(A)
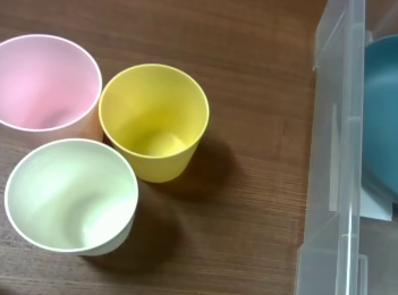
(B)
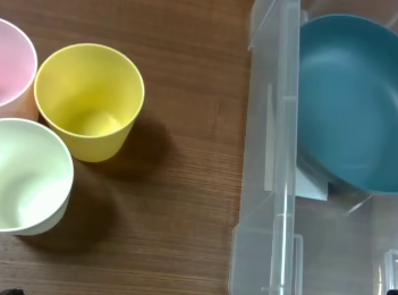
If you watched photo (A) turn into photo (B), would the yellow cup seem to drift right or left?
Left.
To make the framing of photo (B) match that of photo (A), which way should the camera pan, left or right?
Left.
